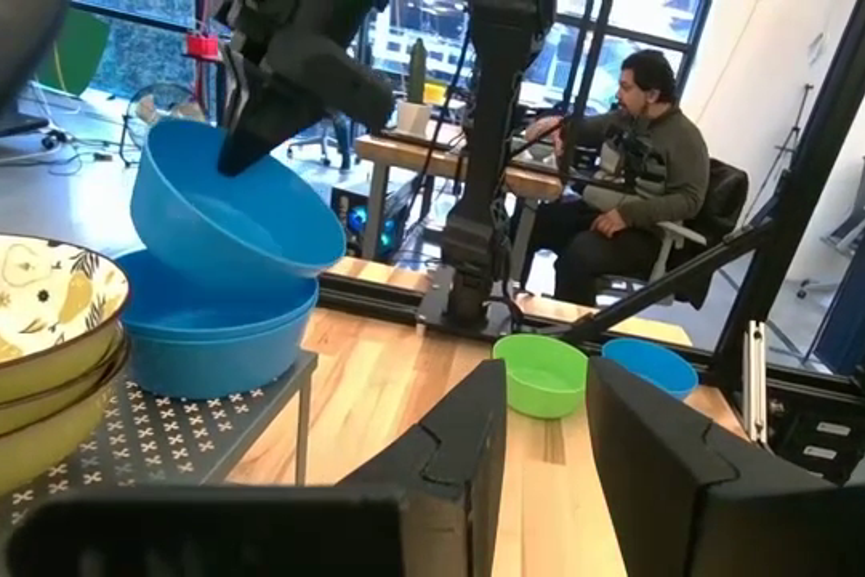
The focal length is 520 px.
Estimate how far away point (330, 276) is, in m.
0.75
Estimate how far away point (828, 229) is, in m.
3.42
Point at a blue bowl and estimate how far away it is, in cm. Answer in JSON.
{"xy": [644, 358], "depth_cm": 66.9}
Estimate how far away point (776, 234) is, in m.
0.62
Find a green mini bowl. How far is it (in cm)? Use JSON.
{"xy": [548, 366], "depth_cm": 63.2}
